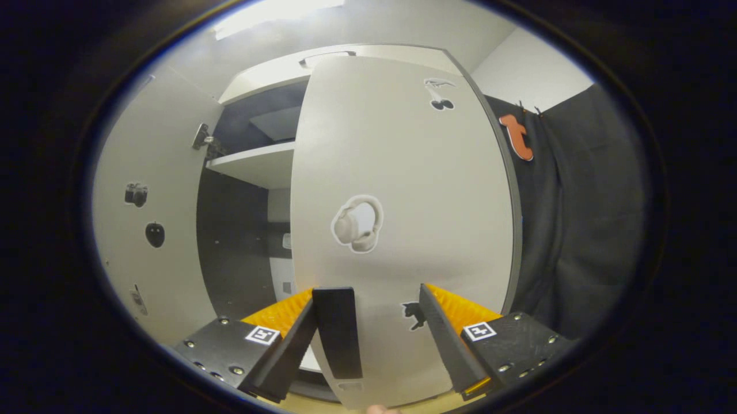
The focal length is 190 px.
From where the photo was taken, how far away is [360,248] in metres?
0.176

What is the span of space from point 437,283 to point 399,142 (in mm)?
181

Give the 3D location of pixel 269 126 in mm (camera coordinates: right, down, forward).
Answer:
(-268, -260, 396)

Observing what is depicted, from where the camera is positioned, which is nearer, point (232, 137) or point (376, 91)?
point (376, 91)

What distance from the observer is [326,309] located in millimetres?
134

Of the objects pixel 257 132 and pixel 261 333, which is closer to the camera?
pixel 261 333

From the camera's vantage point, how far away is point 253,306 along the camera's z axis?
0.352m

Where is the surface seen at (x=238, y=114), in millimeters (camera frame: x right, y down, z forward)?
(-304, -256, 289)

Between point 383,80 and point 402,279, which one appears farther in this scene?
point 383,80

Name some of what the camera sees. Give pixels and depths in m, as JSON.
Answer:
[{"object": "white shelf", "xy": [253, 164], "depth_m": 0.286}]

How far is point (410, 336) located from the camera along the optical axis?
16.6cm

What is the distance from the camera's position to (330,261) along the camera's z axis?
17.2cm

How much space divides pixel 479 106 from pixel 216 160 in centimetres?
47.6

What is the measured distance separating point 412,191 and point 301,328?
16.8 centimetres

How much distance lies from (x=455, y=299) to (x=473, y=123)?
0.242 meters

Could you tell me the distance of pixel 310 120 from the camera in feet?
0.617

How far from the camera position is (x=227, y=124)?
273 millimetres

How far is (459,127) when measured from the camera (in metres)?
0.195
